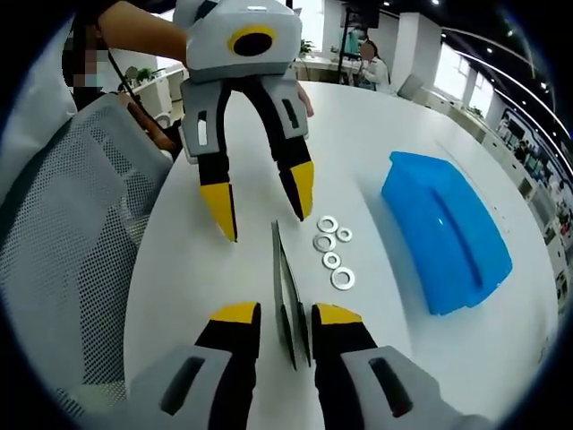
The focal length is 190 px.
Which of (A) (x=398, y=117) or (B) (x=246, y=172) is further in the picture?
(A) (x=398, y=117)

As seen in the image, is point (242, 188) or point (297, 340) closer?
point (297, 340)

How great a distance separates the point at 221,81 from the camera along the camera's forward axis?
104mm

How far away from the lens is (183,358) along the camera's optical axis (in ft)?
0.157

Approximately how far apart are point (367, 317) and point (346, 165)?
185 mm

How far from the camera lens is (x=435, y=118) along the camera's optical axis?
20.44 inches

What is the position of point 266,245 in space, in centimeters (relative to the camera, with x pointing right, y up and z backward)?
(-1.9, -2.2, -15.6)

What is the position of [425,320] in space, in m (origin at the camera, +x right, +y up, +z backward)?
(0.118, -0.087, -0.113)

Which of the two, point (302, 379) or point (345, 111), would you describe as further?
point (345, 111)

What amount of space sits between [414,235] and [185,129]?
0.681ft

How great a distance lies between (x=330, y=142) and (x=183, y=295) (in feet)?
0.889

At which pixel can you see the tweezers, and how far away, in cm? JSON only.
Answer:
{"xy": [287, 288], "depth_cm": 13.4}

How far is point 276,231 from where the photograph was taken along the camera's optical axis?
0.541 ft

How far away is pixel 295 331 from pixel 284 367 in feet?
0.093

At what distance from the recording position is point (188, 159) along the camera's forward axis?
0.383 ft

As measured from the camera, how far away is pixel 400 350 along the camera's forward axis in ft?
0.327

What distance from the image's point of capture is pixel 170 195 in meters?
0.188

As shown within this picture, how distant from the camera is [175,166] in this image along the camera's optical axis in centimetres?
22.4
